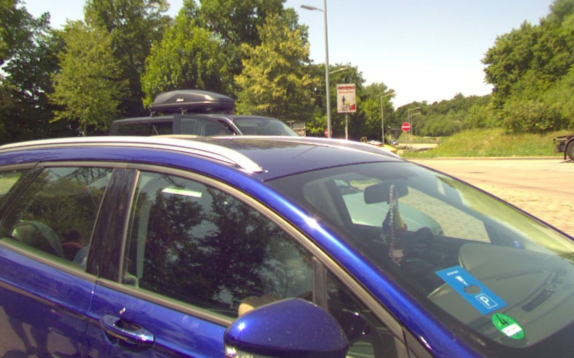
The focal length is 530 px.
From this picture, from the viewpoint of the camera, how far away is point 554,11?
163ft

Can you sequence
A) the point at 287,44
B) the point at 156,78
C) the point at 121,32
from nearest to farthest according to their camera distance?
the point at 287,44
the point at 156,78
the point at 121,32

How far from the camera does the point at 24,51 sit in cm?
3676

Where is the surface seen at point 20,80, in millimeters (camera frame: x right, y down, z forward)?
(-19641, -6993, 37345)

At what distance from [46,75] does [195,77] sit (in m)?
11.8

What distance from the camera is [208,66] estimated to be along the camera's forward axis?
34157 millimetres

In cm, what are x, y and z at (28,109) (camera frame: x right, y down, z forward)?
(-1813, -470, 3561)

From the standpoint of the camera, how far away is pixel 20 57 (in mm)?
36850

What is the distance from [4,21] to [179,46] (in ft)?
39.5

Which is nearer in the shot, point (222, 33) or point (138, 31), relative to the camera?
point (138, 31)

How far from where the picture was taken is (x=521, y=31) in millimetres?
48798

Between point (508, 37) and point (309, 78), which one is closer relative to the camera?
point (309, 78)

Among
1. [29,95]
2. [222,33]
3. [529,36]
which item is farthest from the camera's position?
[222,33]

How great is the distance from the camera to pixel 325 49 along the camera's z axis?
26951mm

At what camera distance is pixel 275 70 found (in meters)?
25.4

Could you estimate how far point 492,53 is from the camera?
5009 cm

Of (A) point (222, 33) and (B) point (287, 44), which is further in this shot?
(A) point (222, 33)

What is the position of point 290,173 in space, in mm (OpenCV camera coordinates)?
(12, -27, 2533)

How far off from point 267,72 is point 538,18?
3730 cm

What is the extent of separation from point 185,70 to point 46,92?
10.7m

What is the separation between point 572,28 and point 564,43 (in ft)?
19.4

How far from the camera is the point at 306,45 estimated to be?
24046mm

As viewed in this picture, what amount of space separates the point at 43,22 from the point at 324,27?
25.6m
